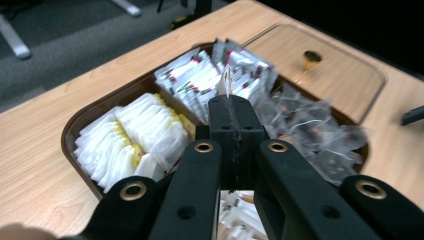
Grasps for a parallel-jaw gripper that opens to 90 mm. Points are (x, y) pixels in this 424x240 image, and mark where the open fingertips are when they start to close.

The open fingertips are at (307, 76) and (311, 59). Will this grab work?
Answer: Yes

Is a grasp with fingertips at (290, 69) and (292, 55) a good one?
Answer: No

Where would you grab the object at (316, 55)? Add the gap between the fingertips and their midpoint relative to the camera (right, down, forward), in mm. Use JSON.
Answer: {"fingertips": [[294, 62], [320, 71]], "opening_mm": 48, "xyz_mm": [175, -98, 397]}

